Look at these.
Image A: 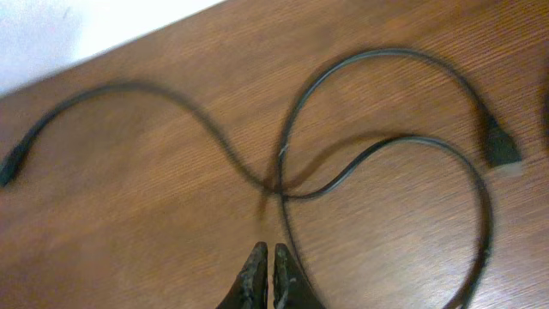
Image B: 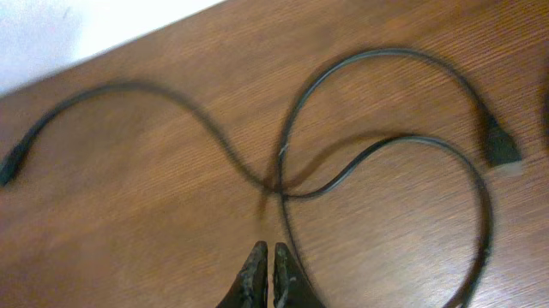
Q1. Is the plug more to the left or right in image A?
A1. right

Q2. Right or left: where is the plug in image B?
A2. right

